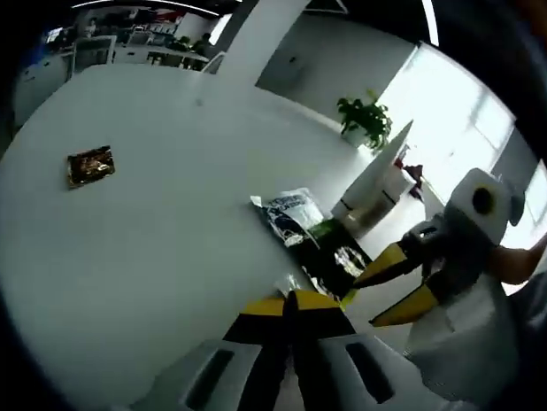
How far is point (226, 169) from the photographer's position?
23.7cm

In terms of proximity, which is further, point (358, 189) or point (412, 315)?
point (358, 189)

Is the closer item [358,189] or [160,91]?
[358,189]

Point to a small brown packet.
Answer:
(89, 165)

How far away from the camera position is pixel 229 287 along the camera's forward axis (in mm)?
132

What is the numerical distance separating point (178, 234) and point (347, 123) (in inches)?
40.18

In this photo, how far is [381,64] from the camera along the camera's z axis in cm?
173.0

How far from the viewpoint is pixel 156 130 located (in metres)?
0.224

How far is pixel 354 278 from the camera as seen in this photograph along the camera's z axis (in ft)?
0.647

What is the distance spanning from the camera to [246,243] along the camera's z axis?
0.171 metres

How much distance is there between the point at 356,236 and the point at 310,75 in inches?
122.18

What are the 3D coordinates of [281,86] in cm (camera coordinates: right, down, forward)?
(13.2, -208.6, 281.6)

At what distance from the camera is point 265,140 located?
37.1 cm

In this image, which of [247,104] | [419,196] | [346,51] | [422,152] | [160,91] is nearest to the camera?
[160,91]

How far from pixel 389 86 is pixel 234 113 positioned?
2.571 metres

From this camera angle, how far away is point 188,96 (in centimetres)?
38.2

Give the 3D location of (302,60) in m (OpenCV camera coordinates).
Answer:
(0.465, -2.455, 2.462)

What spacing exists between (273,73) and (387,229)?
11.622 feet
